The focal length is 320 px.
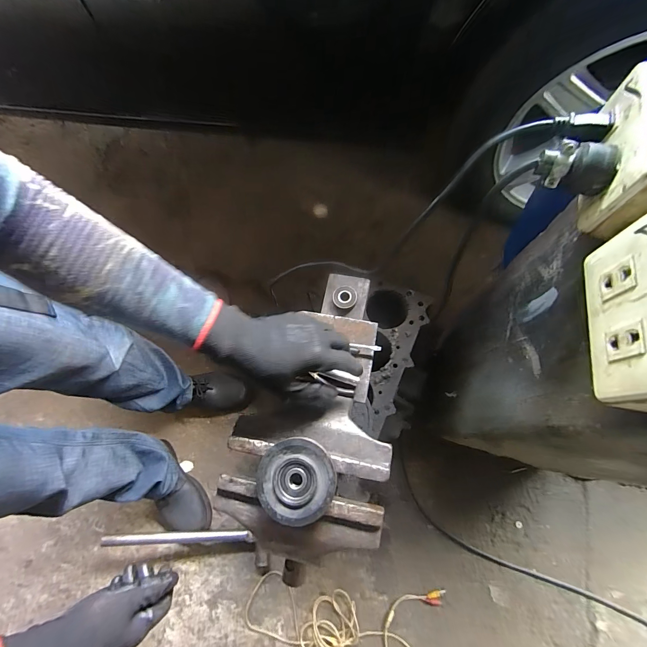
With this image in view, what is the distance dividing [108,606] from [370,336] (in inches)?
17.97

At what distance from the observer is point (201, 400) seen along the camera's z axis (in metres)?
0.91

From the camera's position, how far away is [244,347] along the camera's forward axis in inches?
13.37

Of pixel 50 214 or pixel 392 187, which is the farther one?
pixel 392 187

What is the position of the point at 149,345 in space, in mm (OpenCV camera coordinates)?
(-448, 57, 818)

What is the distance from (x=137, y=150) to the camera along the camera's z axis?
143.5 centimetres

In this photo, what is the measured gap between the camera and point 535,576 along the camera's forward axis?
784 millimetres

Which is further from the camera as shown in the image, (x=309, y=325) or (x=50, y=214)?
(x=309, y=325)

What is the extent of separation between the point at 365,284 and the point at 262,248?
2.645 ft

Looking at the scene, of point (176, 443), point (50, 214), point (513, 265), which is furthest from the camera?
point (176, 443)

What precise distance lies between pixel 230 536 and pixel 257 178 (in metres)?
1.25

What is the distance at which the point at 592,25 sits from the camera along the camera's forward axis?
0.58 m

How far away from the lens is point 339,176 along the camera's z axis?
1328 millimetres

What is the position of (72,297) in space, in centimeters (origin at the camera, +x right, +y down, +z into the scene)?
(-22.4, -2.3, 28.3)

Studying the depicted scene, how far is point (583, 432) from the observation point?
313 mm

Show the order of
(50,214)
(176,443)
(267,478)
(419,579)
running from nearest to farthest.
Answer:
(50,214) → (267,478) → (419,579) → (176,443)

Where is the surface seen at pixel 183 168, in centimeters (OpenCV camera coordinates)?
(-59.7, -66.1, 135.4)

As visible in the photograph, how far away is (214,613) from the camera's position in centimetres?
80.9

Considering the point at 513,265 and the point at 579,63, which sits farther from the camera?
the point at 579,63

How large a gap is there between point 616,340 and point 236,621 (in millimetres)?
1027

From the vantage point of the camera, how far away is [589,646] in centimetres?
74.5

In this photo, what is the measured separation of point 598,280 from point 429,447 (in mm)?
738

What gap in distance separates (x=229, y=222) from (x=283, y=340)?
109.9cm
